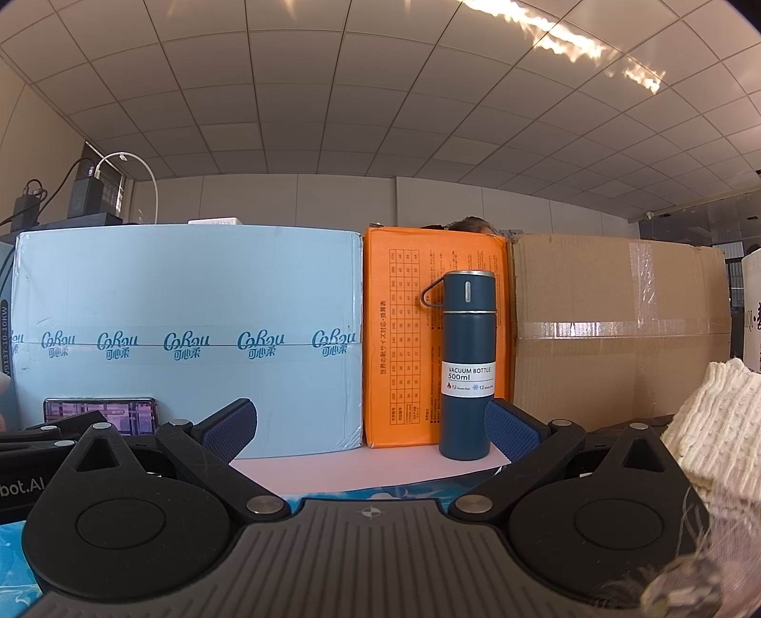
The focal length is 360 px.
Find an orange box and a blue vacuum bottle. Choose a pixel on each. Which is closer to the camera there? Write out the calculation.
Orange box: at (405, 260), depth ≈ 46.3 cm
Blue vacuum bottle: at (469, 357), depth ≈ 39.7 cm
Depths: 39.7 < 46.3
Closer to the camera: blue vacuum bottle
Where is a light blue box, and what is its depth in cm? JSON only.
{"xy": [194, 318], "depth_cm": 37.4}
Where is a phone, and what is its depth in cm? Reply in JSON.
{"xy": [136, 417], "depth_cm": 33.2}
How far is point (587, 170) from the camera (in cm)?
346.1
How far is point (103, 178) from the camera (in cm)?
300.2
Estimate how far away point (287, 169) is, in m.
4.00
